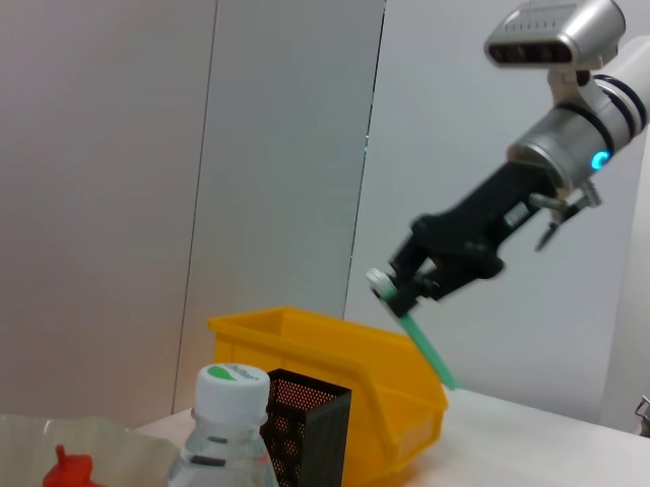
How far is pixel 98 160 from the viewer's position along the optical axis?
0.536m

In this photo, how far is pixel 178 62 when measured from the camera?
0.599m

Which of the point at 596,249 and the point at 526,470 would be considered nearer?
the point at 526,470

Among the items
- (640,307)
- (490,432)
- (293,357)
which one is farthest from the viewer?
(640,307)

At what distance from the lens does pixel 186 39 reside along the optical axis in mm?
603

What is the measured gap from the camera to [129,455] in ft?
1.582

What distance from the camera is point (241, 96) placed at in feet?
2.269

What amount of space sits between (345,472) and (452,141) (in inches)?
21.91

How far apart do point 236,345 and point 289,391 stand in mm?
112

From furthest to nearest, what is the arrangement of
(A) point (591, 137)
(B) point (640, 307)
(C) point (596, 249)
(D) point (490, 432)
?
1. (B) point (640, 307)
2. (C) point (596, 249)
3. (D) point (490, 432)
4. (A) point (591, 137)

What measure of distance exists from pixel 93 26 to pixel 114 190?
137 mm

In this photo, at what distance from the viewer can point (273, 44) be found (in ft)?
2.394

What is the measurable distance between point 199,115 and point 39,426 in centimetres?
32.8

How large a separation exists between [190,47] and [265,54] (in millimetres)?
130

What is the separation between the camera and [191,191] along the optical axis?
0.645 meters

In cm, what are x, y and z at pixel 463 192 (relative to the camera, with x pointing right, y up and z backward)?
(22.0, 8.2, -94.0)

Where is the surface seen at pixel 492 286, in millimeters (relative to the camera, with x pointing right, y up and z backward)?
(261, -61, -933)

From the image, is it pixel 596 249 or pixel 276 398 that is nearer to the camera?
pixel 276 398

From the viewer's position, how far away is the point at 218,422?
0.258 m

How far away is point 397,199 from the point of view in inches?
38.57

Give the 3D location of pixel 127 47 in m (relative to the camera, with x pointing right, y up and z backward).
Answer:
(-0.166, 0.173, -0.543)

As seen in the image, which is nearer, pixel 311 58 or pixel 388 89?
pixel 311 58

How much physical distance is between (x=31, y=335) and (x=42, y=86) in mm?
199
